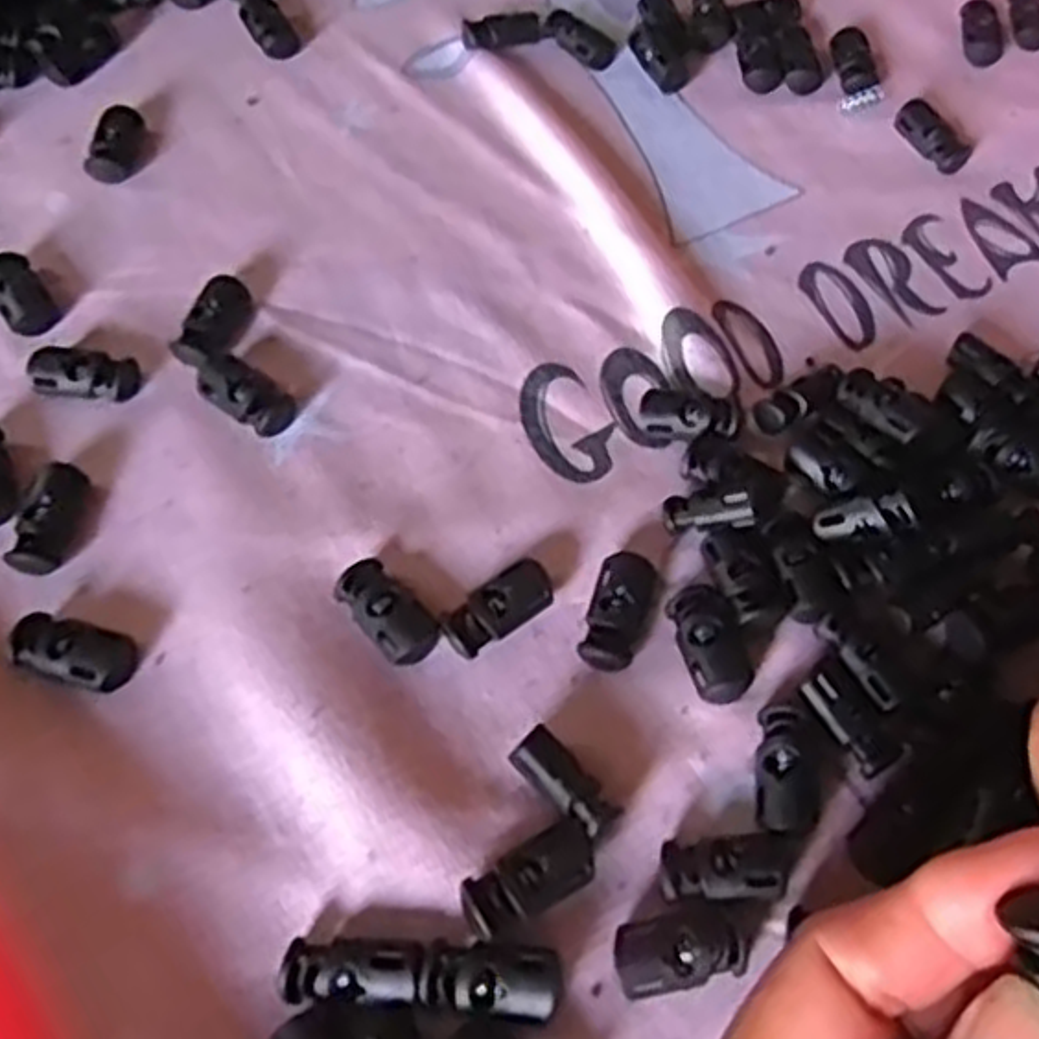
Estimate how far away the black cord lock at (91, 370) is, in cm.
31.9
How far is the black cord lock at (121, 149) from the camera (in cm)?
37.6
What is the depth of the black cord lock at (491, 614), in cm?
28.1
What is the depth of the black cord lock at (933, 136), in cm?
38.9
